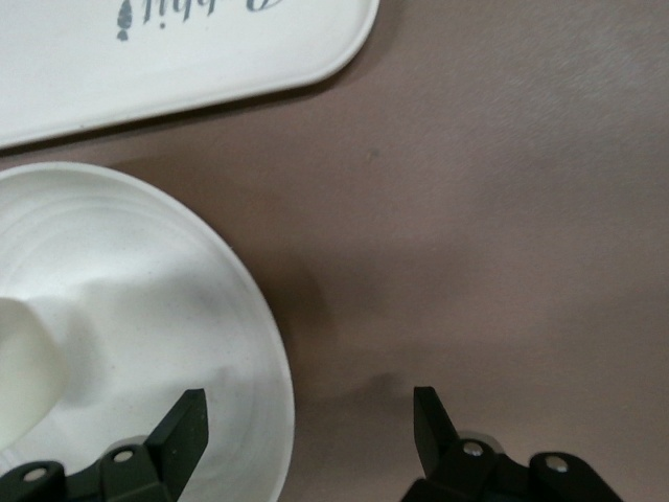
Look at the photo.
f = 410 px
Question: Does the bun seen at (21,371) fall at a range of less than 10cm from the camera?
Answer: no

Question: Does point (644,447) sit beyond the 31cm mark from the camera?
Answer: no

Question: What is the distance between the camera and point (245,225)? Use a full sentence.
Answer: Point (245,225) lies at roughly 17.8cm from the camera.

